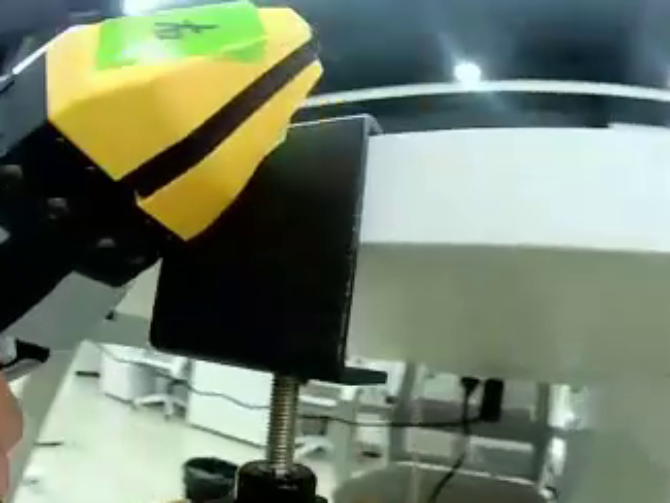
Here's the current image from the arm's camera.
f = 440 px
Comparing how far the surface at <547, 36> and the surface at <339, 95> are from the camera, the farther is the surface at <339, 95>.
Along the viewing axis, the surface at <539, 11> lies beyond the surface at <279, 425> by 2.26 m.
distance from the surface at <211, 481> to the surface at <547, 36> is roughly 3.23 m
The depth of the surface at <211, 481> is 1.13 m.
The distance from the camera to the surface at <555, 19> comes out to 2.37 m.
Looking through the camera, the surface at <596, 73> is about 2.68 m away.
